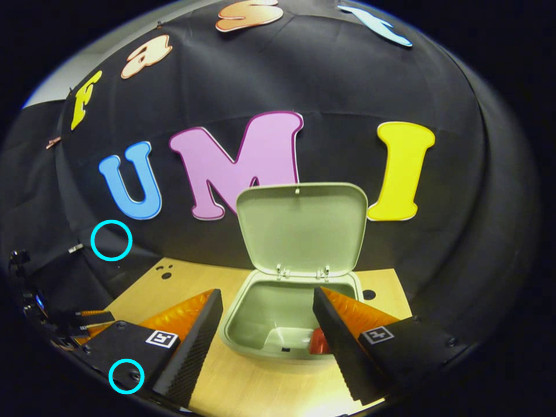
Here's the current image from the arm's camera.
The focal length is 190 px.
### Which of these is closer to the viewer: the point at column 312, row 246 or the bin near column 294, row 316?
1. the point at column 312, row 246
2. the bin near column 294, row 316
1

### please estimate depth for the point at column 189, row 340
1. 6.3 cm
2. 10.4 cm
1

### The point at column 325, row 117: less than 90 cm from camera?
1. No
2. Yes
2

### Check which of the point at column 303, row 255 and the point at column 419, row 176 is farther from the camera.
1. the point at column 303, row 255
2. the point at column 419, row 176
2

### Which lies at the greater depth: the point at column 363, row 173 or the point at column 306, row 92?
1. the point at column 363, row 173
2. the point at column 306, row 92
1

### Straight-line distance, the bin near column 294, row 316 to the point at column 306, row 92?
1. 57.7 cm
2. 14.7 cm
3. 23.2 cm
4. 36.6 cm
1

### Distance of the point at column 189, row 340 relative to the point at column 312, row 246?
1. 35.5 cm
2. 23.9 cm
2

